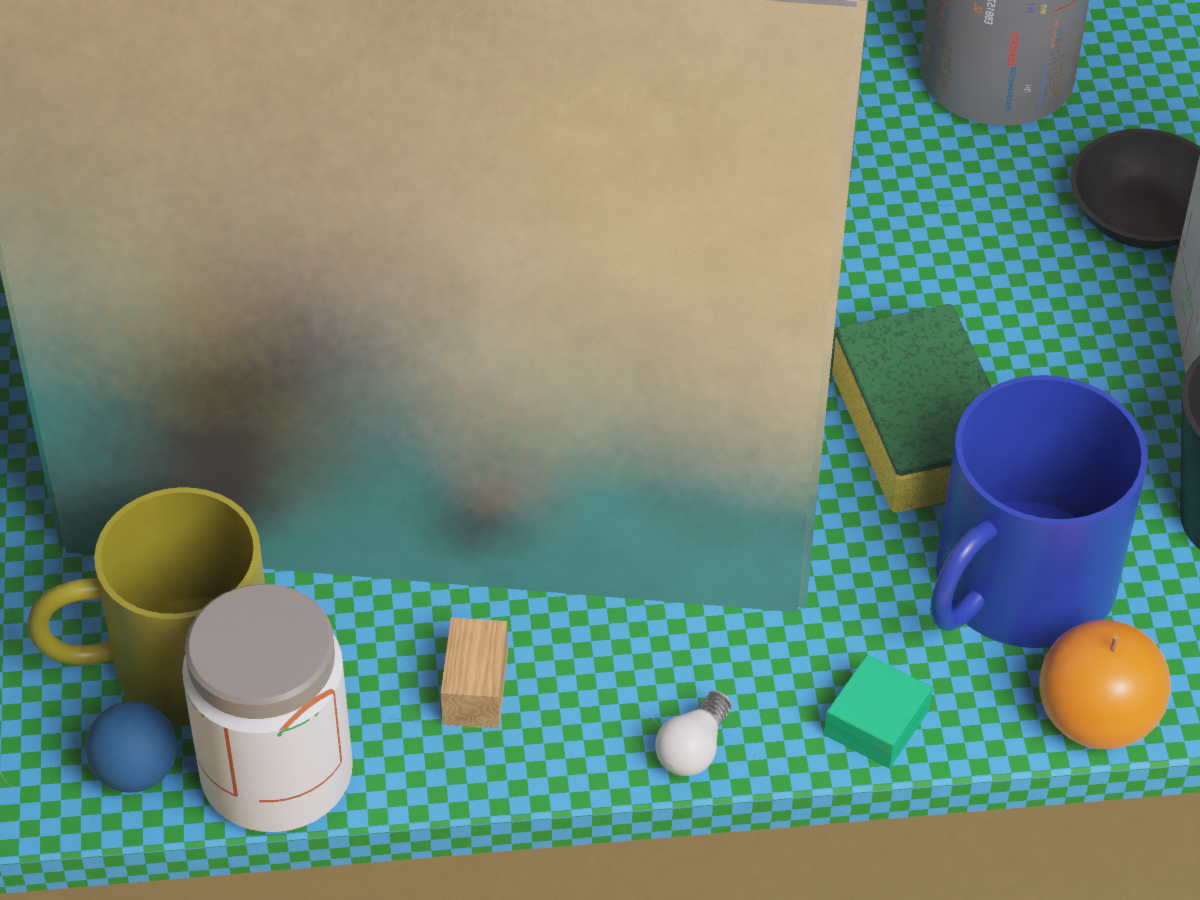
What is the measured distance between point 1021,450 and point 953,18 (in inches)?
11.20

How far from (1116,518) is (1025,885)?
0.757m

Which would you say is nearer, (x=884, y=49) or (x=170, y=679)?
(x=170, y=679)

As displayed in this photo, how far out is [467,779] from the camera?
1.465 metres

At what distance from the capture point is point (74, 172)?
1.329m

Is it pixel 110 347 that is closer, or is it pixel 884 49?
pixel 110 347

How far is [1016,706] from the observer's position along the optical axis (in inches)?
58.79

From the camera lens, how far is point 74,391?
1446 millimetres

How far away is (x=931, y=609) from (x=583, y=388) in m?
0.204

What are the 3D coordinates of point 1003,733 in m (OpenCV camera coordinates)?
(0.194, 0.137, 1.483)

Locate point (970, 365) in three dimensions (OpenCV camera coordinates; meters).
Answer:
(0.190, -0.043, 1.581)

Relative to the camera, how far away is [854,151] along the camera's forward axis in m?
1.728

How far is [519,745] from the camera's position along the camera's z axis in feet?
4.846

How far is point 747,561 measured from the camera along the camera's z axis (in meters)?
1.499

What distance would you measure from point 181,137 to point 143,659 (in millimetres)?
272

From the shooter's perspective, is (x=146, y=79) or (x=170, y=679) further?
(x=170, y=679)

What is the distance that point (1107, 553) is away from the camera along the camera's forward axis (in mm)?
1470
